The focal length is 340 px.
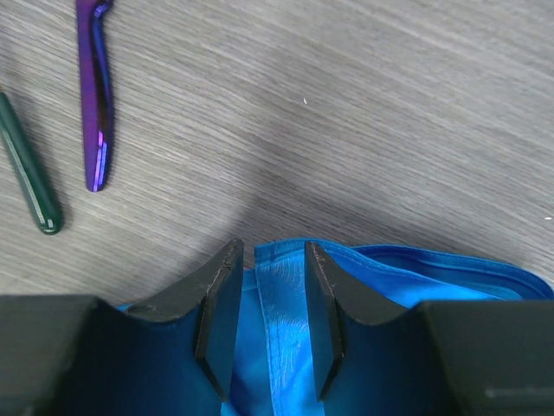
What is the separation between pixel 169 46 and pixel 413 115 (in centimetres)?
13.9

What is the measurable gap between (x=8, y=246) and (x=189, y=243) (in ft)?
0.388

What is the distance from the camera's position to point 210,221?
0.204 m

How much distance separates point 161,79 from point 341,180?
0.116m

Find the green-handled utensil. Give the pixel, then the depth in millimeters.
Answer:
(30, 186), 195 millimeters

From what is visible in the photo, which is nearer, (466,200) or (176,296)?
(176,296)

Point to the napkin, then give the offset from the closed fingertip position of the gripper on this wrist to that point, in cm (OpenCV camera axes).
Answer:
[286,295], offset (0.7, 2.6, 2.2)

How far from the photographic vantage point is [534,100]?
17.9 cm

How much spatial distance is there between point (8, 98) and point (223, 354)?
0.193 metres

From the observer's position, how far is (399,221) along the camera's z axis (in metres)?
0.197

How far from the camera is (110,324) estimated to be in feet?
0.129

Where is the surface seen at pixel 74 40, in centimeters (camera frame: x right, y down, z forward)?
(-11.3, -9.3, 18.6)

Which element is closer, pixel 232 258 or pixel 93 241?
pixel 232 258

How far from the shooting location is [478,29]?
0.174 metres

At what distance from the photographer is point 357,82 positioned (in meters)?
0.183

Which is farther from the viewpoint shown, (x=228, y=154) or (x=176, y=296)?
(x=228, y=154)

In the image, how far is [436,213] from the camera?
0.640 feet

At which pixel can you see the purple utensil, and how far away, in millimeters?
[95,95], 187 millimeters

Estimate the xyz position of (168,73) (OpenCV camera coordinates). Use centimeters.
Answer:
(-6.1, -7.4, 18.7)

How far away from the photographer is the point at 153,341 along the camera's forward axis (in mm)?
49
